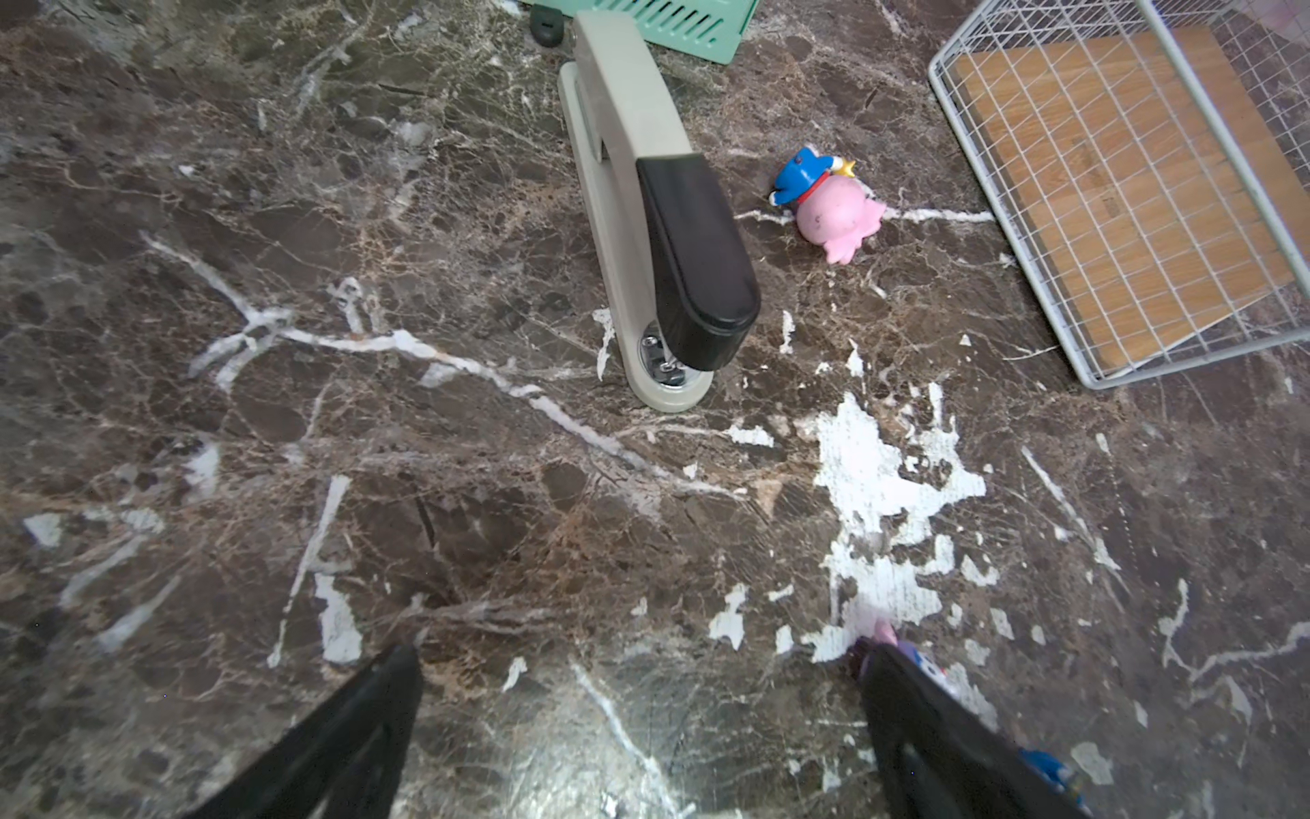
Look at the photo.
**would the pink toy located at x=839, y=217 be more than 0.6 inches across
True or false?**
true

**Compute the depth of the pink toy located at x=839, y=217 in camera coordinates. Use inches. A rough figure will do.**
It's about 8 inches away.

